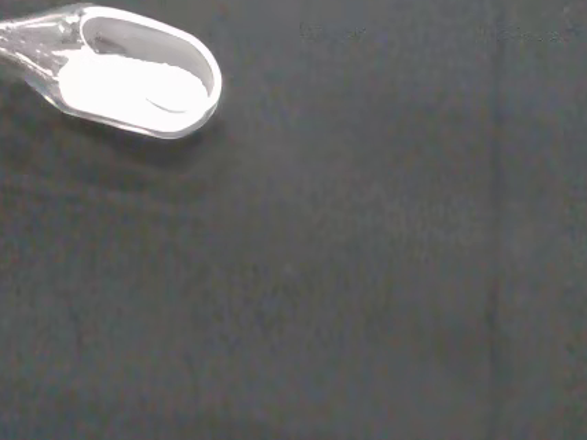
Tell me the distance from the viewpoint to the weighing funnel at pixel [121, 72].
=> 275 mm
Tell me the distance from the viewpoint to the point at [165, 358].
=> 237 mm
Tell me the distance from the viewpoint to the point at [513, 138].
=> 297 mm
